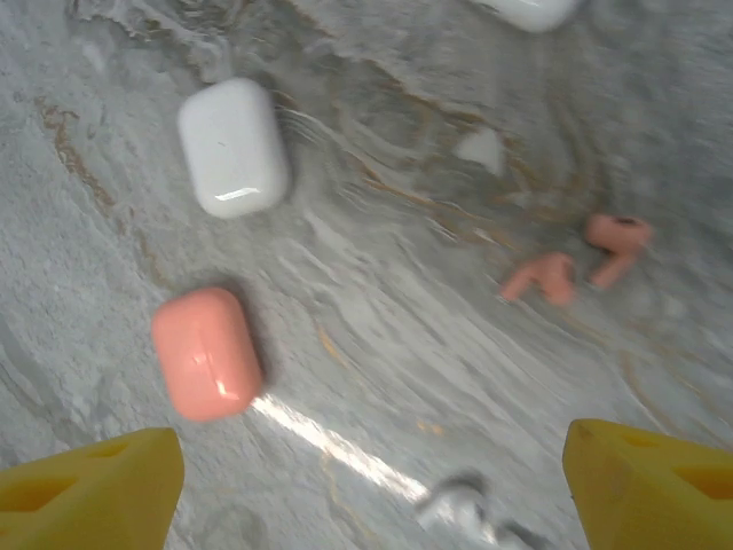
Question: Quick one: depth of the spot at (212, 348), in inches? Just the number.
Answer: 7.9

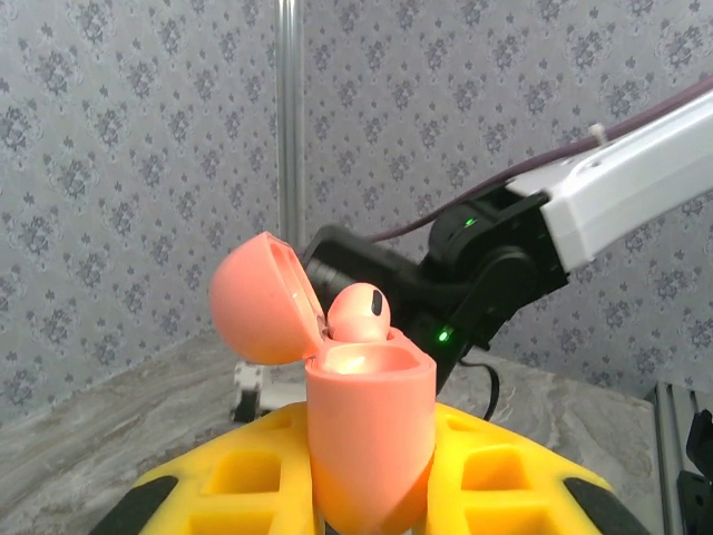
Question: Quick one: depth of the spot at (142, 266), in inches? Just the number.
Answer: 27.9

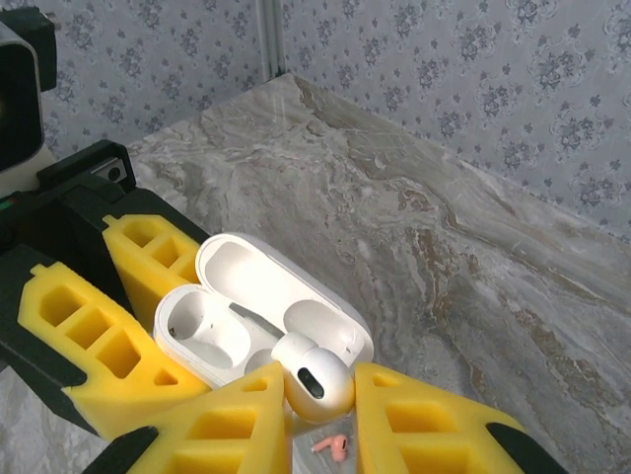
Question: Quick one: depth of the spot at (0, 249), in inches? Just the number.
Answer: 4.7

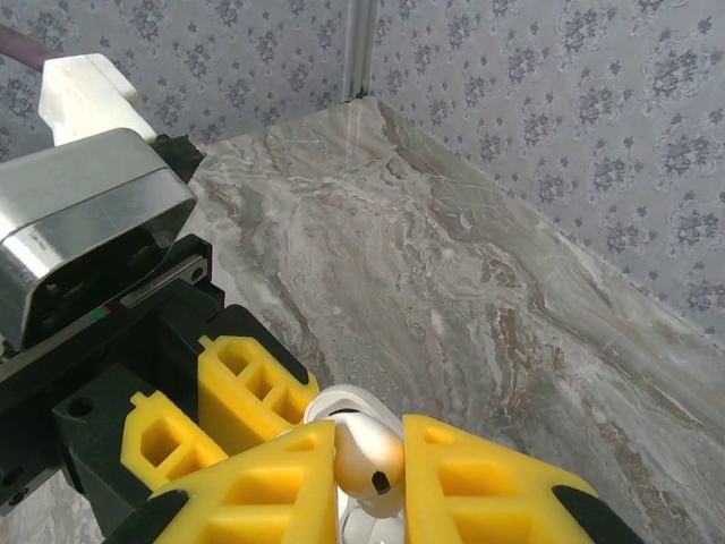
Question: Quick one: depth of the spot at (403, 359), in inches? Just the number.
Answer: 18.3

